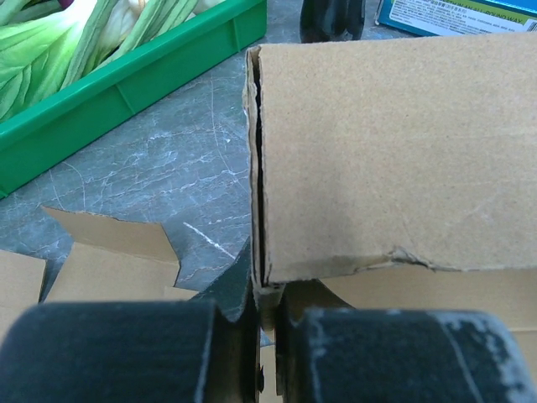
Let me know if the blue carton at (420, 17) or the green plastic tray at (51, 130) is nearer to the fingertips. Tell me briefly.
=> The closer one is the green plastic tray.
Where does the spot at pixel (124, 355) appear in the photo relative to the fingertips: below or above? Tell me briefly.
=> In the photo, the spot at pixel (124, 355) is below the fingertips.
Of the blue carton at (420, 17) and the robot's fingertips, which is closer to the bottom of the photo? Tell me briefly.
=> The robot's fingertips are nearer the bottom of the photo than the blue carton at (420, 17).
